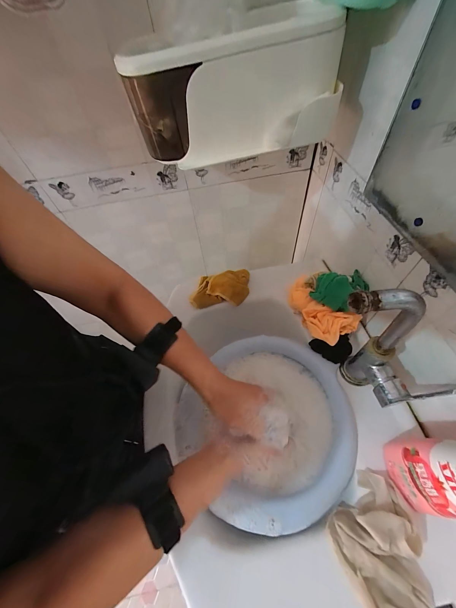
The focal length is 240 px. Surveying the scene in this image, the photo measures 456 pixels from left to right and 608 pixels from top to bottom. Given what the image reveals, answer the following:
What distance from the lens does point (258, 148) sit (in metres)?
0.368

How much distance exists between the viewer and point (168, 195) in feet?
1.855

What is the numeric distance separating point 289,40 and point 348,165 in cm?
23.2

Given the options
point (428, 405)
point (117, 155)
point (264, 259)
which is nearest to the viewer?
point (428, 405)

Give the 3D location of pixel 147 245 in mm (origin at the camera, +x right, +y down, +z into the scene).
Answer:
(-231, -167, 690)

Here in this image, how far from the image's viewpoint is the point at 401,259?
0.374 metres

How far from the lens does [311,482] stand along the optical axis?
1.242 ft

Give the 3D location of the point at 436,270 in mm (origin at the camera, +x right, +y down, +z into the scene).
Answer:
(273, -43, 316)

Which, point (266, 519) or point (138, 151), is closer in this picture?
point (266, 519)

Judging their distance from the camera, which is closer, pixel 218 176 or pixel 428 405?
pixel 428 405

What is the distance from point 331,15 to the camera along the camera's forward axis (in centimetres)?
28.4

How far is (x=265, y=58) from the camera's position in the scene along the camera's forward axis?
295 millimetres

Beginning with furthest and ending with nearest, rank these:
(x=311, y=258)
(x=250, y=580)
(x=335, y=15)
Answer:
(x=311, y=258) > (x=250, y=580) > (x=335, y=15)

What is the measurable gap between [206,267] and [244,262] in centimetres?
12.4

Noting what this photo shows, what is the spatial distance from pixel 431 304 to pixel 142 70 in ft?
1.583

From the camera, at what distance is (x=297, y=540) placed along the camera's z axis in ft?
1.111

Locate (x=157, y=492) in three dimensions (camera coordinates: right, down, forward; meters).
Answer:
(-0.079, 0.213, 0.273)

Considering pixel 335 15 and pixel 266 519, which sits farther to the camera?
pixel 266 519

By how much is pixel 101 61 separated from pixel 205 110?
188 mm

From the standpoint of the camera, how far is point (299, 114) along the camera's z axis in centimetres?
33.7

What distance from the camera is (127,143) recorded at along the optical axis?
46.1cm

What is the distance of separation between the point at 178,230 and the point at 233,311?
0.276m

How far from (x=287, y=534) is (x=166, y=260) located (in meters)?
0.658
